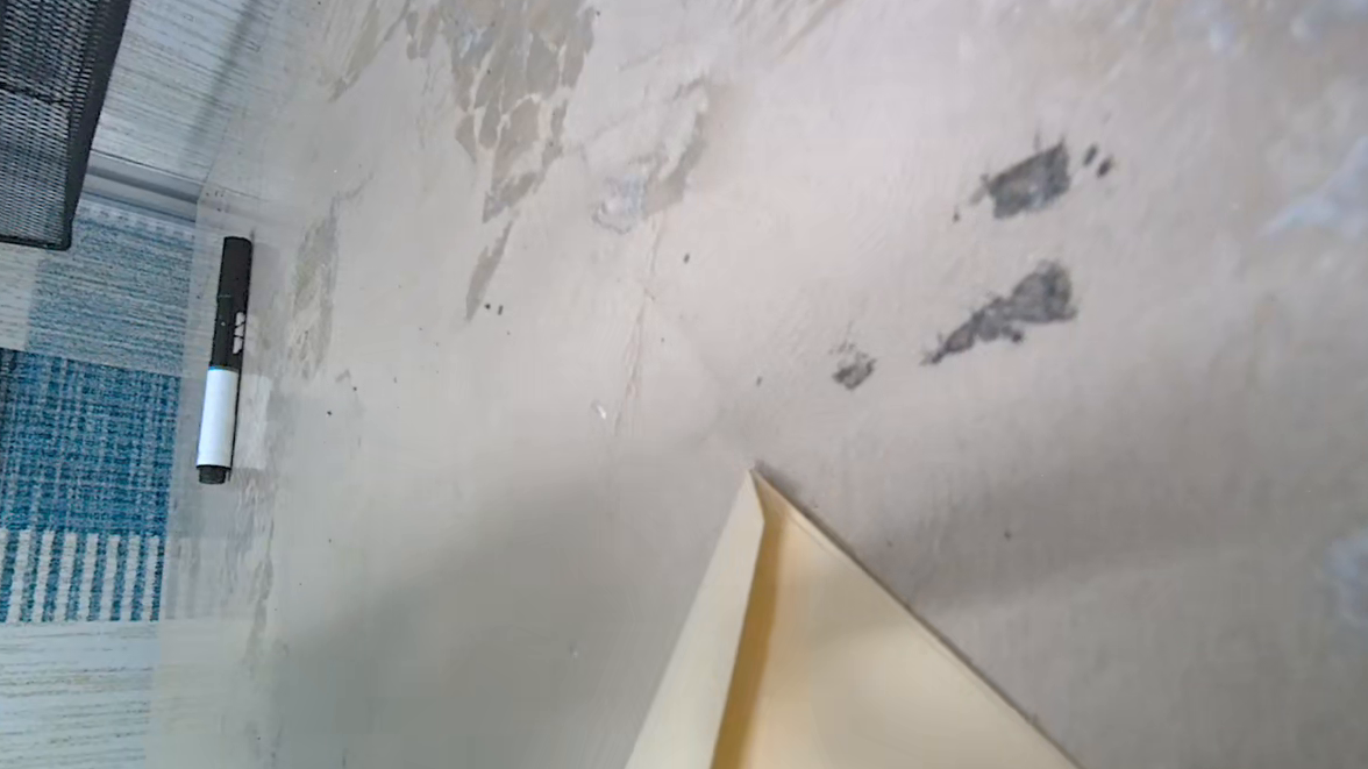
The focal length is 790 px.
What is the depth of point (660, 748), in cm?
15.9
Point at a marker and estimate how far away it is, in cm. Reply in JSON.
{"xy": [218, 422], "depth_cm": 47.6}
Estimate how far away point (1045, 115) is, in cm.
11.4
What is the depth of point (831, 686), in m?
0.13
